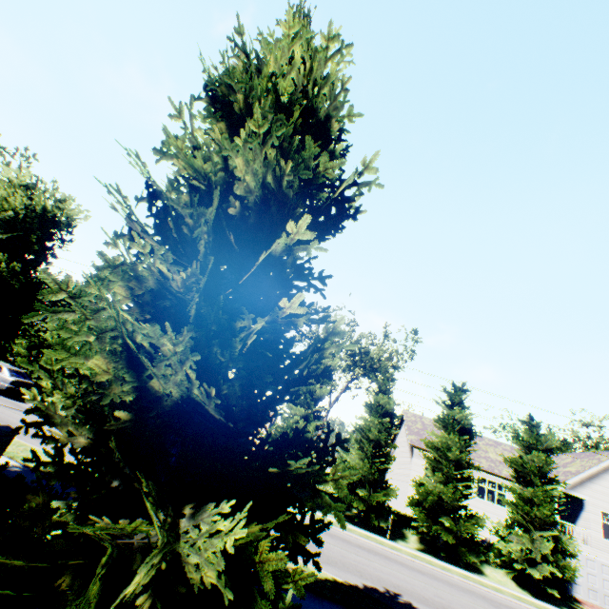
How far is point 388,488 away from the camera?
819 inches

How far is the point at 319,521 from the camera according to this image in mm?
4309

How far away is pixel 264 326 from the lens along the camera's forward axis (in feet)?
12.1

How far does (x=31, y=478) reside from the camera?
289 inches

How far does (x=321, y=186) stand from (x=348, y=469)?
2117 centimetres

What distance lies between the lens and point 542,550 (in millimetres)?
18250

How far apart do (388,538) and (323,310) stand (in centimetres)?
2237

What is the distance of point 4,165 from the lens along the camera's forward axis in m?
7.12

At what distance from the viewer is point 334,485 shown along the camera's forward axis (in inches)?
141

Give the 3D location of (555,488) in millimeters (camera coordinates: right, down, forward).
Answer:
(17099, 12557, 20766)

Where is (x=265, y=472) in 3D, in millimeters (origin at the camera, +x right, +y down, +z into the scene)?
(-465, 1977, 3584)

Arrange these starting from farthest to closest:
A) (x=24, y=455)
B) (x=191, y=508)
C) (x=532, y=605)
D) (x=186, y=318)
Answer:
(x=532, y=605), (x=24, y=455), (x=186, y=318), (x=191, y=508)

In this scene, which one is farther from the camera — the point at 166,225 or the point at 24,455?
the point at 24,455

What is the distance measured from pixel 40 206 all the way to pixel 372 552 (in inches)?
699

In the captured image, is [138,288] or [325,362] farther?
[325,362]

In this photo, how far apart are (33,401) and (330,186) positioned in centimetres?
522

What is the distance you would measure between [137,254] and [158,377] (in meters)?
2.50

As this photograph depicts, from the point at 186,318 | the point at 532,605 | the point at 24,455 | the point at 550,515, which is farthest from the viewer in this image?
the point at 550,515

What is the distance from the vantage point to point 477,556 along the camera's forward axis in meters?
18.6

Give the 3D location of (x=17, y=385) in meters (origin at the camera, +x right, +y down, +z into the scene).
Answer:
(-17.96, 5.09, 19.06)

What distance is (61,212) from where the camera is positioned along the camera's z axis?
290 inches

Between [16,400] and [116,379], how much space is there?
920 inches

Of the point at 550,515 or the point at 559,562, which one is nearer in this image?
the point at 559,562
